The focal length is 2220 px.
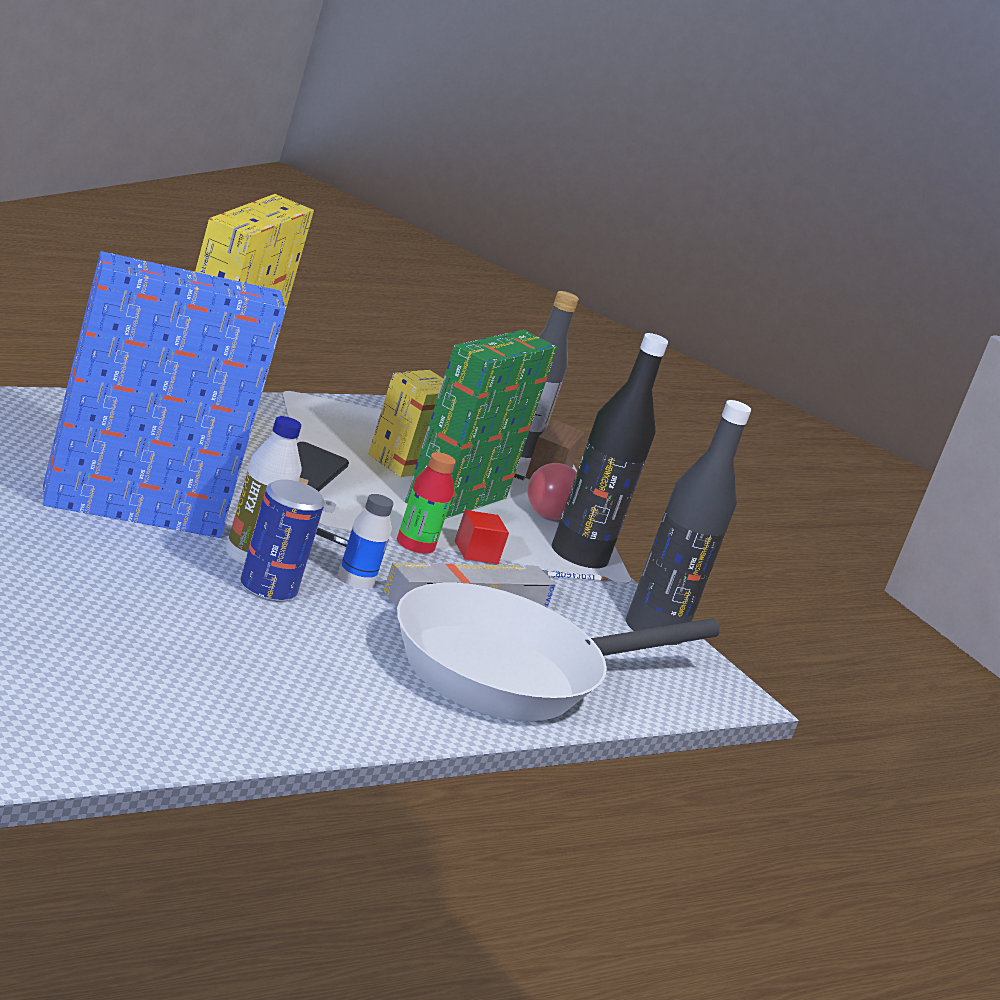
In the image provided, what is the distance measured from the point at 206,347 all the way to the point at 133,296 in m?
0.10

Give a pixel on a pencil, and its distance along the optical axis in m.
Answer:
[575,576], 2.738 m

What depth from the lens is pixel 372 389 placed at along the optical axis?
17.827ft

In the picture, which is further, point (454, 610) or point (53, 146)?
point (53, 146)

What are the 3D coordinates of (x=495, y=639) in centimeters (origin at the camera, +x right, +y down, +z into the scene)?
(-0.5, 15.8, 252.0)

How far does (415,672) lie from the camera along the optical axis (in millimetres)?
2399

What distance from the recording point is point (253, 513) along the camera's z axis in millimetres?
2486

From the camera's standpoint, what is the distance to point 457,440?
2734 millimetres

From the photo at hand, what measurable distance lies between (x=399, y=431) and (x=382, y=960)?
91.3 cm

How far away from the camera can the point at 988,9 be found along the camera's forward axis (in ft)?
19.06

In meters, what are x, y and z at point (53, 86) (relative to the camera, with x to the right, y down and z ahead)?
(-1.167, -1.081, 5.814)

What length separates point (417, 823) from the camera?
3.71 meters

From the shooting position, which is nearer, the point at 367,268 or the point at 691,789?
the point at 691,789

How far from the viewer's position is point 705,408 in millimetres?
6059

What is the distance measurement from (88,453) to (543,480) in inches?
25.12

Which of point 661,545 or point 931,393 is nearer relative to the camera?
point 661,545

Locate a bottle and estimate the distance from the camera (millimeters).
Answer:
(428, 505), 2647 millimeters

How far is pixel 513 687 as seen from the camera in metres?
2.43

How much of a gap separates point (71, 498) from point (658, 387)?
3.73 m
